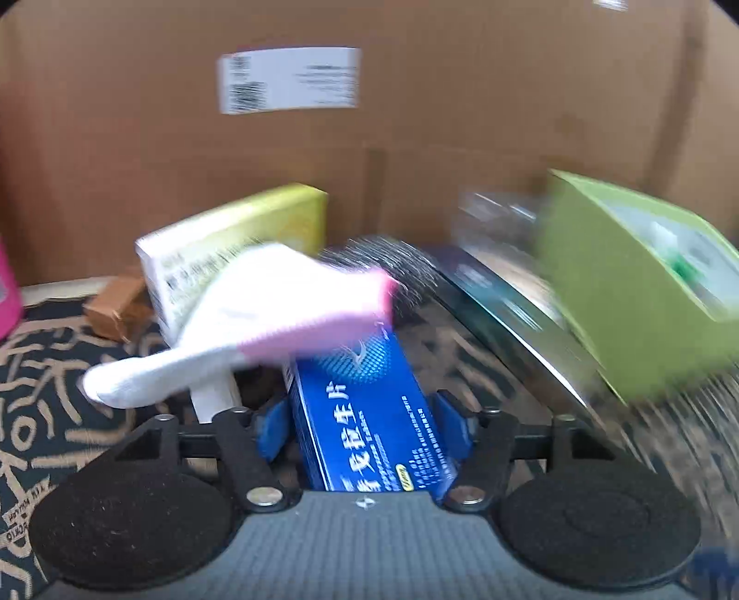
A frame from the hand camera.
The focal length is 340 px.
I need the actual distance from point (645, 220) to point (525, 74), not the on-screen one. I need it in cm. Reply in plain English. The distance separating point (645, 220) and point (525, 74) is roughly 21.2 cm.
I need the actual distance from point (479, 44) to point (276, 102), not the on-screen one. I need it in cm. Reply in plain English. The distance separating point (479, 44) and point (276, 102) is roughly 14.7 cm.
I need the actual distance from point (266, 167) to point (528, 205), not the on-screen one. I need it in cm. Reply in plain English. The distance separating point (266, 167) and point (528, 205) is roughly 20.7 cm.
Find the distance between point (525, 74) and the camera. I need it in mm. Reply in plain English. The camera is separated from point (525, 74) by 192 mm.
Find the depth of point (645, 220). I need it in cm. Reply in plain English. Along the camera's viewing axis, point (645, 220) is 26.8 cm out.
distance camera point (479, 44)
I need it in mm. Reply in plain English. From where the picture was taken, point (479, 44) is about 174 mm away.
